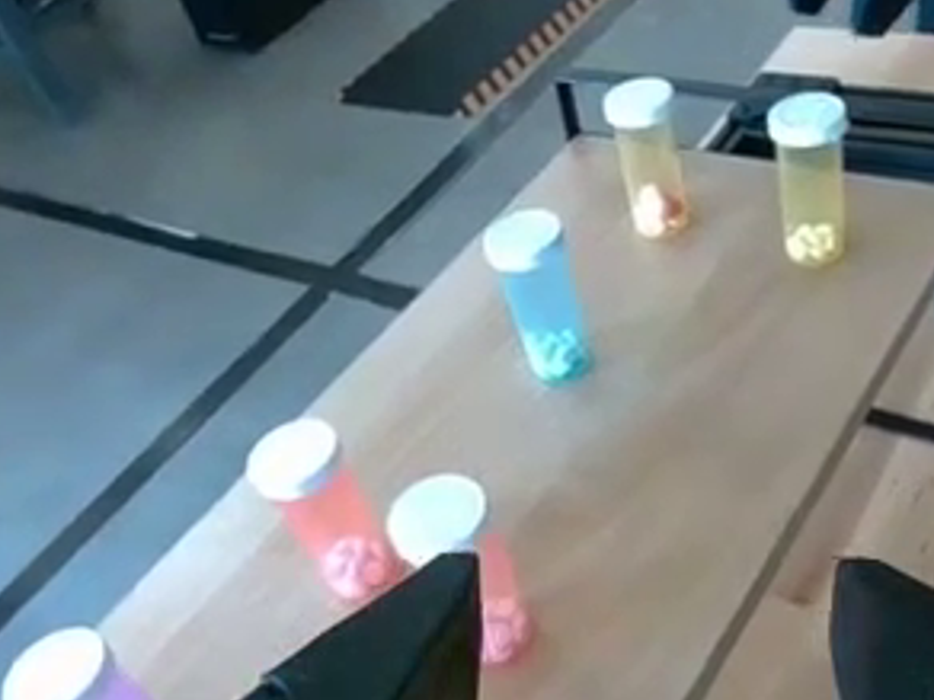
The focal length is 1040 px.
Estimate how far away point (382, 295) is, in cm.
221.4
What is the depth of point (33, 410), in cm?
219.0
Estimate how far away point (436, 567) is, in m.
0.102
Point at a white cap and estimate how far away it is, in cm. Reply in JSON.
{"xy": [436, 516], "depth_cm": 27.1}
